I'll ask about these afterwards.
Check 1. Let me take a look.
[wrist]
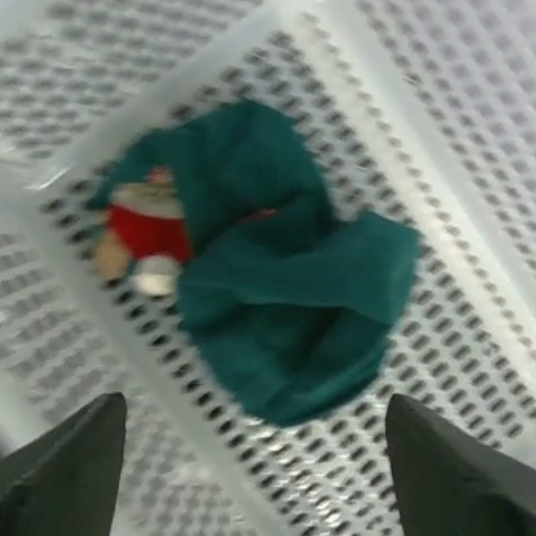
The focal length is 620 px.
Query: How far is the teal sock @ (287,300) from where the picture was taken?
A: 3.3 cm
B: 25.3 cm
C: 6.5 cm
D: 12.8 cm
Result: B
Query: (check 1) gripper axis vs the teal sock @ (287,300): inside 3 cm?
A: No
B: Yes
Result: A
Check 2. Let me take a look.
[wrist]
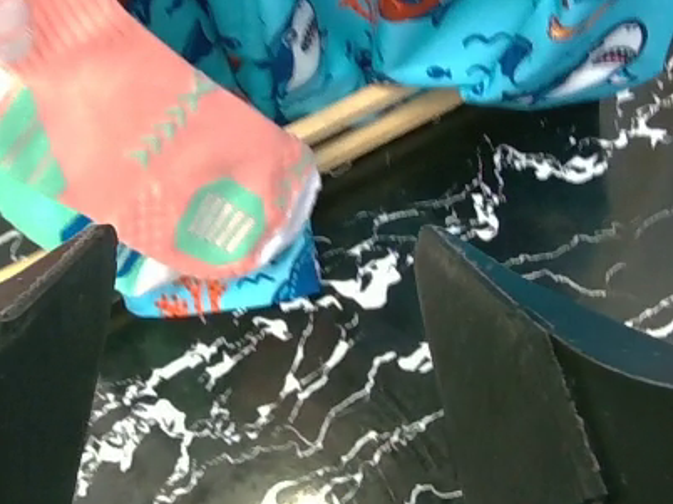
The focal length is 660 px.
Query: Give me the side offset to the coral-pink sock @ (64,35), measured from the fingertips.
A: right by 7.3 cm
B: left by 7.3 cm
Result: B
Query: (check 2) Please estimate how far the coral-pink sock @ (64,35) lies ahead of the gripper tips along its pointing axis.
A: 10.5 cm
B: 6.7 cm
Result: A
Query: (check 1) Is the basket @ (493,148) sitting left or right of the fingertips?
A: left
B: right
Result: B
